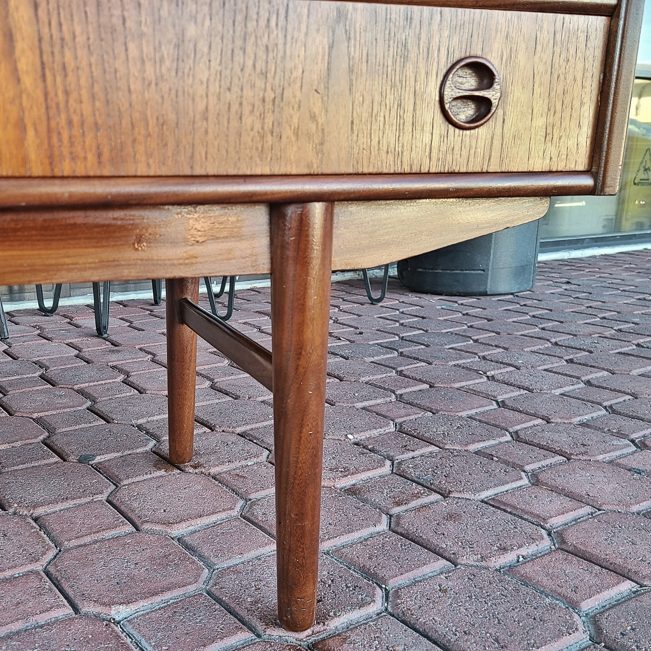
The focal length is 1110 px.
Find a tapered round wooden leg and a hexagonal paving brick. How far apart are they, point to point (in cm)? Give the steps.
Tapered round wooden leg: at (300, 395), depth ~ 86.3 cm
Hexagonal paving brick: at (262, 599), depth ~ 99.6 cm
Difference across the image ~ 19.4 cm
Depth difference = 99.6 - 86.3 = 13.3 cm
Distance = sqrt(difference across the image**2 + depth difference**2) = sqrt(19.4**2 + 13.3**2) = 23.5 cm
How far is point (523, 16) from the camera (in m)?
0.817
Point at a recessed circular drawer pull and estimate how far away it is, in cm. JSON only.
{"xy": [470, 92], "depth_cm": 81.6}
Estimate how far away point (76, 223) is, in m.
0.759
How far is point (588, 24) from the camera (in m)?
0.833
